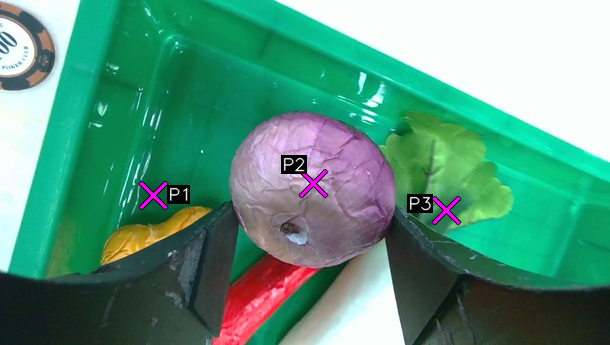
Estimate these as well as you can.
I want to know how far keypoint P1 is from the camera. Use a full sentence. The z-distance from the camera to keypoint P1 is 173 millimeters.
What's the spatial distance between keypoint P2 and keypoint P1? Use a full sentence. The distance from keypoint P2 to keypoint P1 is 108 millimeters.
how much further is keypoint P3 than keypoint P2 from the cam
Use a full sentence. The additional distance from the camera to keypoint P3, beyond keypoint P2, is 77 millimeters.
